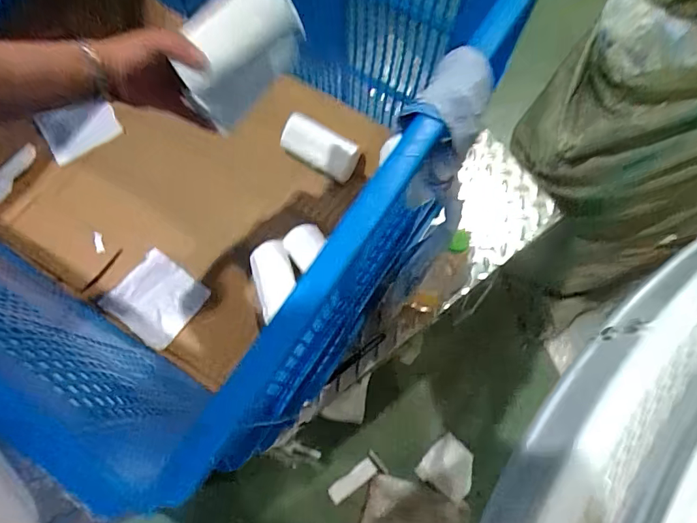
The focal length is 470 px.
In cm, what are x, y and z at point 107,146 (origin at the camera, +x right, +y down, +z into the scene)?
(-43.3, -20.5, 84.1)

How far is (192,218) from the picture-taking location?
0.906 metres

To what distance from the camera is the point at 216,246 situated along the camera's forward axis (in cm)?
93.3

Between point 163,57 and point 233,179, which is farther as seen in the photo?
point 233,179

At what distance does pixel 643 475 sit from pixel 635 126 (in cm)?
54.1

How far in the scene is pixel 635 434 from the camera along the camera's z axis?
392mm

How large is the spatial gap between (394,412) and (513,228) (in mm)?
582

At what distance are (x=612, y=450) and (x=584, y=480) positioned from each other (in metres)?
0.034

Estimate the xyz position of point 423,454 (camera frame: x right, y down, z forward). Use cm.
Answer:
(18.3, 47.6, 113.9)

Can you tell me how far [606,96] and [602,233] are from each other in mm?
243

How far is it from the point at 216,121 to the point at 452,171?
12.04 inches

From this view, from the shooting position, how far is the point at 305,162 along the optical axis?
800mm

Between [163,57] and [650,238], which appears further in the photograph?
[650,238]

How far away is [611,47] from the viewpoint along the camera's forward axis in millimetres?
759

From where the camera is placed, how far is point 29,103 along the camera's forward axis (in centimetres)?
50.5

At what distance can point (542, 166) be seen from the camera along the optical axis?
36.06 inches

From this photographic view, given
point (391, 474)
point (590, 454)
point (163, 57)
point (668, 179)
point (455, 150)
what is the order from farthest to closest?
point (391, 474) → point (668, 179) → point (163, 57) → point (590, 454) → point (455, 150)

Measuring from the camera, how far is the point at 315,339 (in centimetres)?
45.5

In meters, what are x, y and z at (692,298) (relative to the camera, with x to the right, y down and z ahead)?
(0.305, 0.033, 0.423)

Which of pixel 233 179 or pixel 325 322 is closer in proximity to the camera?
pixel 325 322

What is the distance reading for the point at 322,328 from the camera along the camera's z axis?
0.459 m

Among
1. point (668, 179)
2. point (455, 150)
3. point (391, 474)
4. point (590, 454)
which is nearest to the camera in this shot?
point (455, 150)

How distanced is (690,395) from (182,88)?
0.561 m
